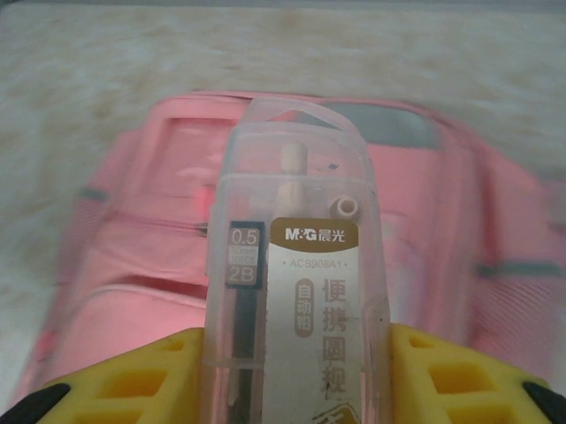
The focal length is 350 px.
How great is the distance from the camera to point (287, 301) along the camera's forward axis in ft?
0.265

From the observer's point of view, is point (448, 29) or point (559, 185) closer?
point (559, 185)

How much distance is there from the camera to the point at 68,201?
15.54 inches

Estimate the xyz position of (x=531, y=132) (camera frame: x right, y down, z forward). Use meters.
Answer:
(0.227, -0.077, 0.315)

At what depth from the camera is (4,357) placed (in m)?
0.327

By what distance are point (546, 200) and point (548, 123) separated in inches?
3.19

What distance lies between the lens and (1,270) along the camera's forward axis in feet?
1.220

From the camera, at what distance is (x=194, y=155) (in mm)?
293

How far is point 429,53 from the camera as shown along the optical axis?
377mm

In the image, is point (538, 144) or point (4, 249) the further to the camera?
point (4, 249)

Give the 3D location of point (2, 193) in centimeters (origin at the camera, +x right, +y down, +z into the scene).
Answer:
(-34.5, -2.8, 42.2)

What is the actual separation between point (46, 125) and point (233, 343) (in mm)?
509

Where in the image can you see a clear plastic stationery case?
[296,265]

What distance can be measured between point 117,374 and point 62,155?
448 millimetres

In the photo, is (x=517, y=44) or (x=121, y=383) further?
(x=517, y=44)

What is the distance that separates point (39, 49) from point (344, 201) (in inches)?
25.62

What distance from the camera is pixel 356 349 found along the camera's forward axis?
79 millimetres

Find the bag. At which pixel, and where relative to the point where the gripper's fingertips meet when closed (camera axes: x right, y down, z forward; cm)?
(124, 274), offset (-12.1, 0.9, 16.8)

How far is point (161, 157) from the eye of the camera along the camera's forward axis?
298mm
